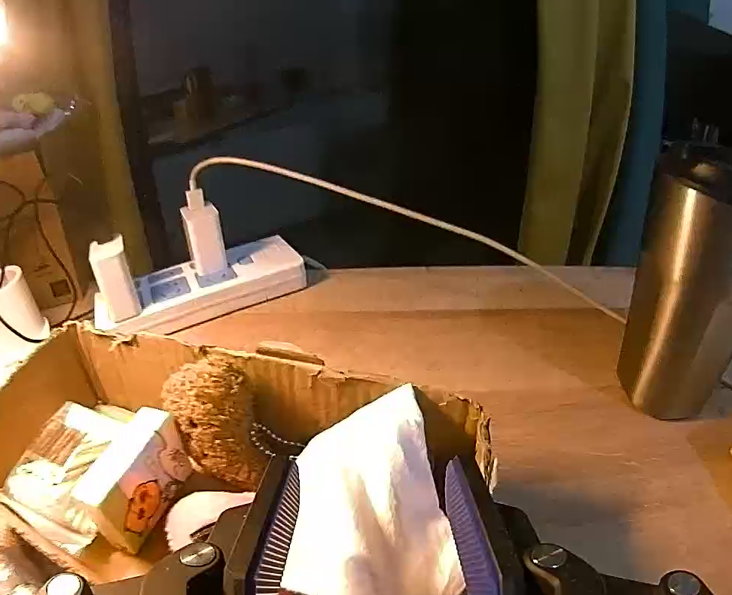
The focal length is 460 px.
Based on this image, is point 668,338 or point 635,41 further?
point 635,41

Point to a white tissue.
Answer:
[378, 517]

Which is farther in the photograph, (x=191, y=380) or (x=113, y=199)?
(x=113, y=199)

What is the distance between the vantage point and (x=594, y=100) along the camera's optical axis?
711 millimetres

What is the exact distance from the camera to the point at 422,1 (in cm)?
65.5

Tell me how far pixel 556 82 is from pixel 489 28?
0.148 m

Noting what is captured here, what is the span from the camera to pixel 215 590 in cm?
6.8

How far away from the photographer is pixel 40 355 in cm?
23.6

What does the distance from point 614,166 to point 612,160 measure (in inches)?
0.48

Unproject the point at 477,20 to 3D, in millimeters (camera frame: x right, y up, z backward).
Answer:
(187, 483, -682)

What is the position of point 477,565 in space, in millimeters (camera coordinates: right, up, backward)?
(22, -52, -78)

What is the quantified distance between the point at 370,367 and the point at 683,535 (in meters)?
0.229

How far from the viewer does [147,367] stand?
24.9 centimetres

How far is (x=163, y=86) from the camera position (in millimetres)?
556

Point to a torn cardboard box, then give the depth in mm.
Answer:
[107, 357], 258 mm

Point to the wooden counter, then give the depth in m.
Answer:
[528,337], 0.336 m

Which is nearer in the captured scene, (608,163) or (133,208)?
(133,208)

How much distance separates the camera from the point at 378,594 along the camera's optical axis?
0.108 meters

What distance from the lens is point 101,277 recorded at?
31.1 centimetres

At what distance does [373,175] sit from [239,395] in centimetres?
62.5
